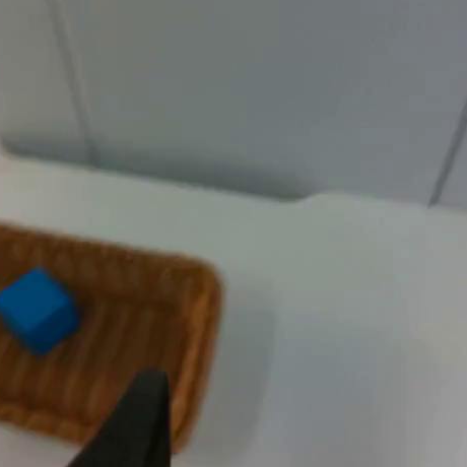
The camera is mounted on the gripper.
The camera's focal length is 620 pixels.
Does the blue cube have a width larger than 28 millimetres? -> Yes.
the depth at the blue cube? -> In camera coordinates, the blue cube has a depth of 541 millimetres.
How far away does the basket sit from the point where this was shot? -> The distance between the lens and the basket is 538 millimetres.
